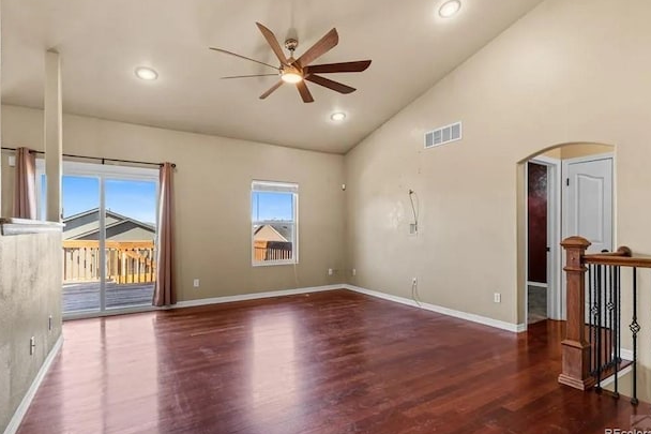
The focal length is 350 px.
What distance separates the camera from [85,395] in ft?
8.93

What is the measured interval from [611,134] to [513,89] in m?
1.22

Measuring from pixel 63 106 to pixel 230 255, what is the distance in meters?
3.12

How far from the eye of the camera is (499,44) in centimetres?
435

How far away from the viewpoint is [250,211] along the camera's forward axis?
20.6 feet

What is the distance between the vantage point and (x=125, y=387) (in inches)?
112

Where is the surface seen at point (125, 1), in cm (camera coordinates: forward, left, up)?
(324, 182, 196)

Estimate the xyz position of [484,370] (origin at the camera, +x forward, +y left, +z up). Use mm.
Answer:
(3113, -1399, -1345)

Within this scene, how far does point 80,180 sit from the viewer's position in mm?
5098

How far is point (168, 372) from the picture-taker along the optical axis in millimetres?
3132

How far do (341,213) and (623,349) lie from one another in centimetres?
491

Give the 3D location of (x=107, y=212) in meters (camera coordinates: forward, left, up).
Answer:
(5.25, 3.20, 0.07)

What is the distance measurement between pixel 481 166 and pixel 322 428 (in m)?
3.70

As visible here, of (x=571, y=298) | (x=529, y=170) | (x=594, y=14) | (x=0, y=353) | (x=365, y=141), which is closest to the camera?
(x=0, y=353)

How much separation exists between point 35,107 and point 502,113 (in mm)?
5986

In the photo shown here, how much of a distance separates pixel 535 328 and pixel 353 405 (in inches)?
121

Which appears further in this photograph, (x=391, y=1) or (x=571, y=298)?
(x=391, y=1)

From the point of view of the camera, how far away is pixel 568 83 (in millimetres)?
3720

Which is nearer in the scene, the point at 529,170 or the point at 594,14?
the point at 594,14

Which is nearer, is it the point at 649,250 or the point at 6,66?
the point at 649,250

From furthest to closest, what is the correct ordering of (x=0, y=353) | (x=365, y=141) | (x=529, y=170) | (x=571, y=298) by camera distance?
(x=365, y=141) > (x=529, y=170) > (x=571, y=298) > (x=0, y=353)

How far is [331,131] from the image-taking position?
6.33 metres

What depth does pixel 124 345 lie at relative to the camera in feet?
12.6
